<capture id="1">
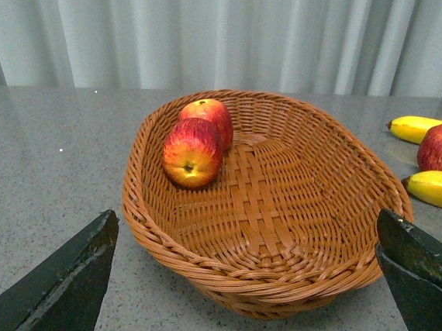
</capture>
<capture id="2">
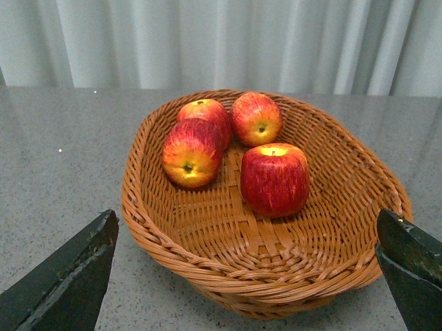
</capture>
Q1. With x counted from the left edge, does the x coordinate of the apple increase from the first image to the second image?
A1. yes

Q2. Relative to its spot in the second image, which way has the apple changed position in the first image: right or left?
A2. left

